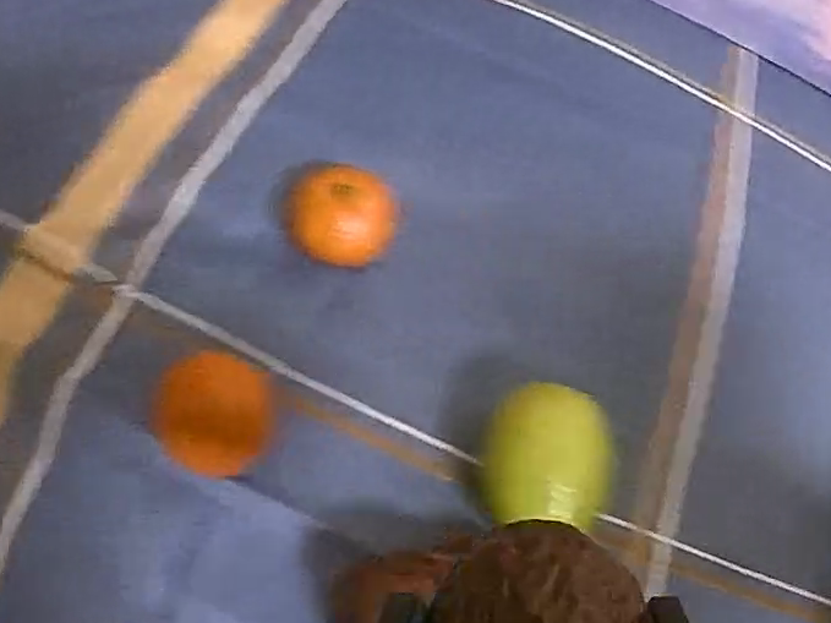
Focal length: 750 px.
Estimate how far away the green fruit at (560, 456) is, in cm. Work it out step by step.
Real size ≈ 3.8 cm
Endpoints: (483, 450), (611, 460)
Size in pixels = √((611 − 483)² + (460 − 450)²) = 128 px
Distance = focal length × real size / size in pixels = 750 × 3.8 / 128 = 22.3 cm
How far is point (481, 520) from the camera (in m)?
0.233
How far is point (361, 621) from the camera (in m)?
0.187
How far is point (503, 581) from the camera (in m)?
0.102
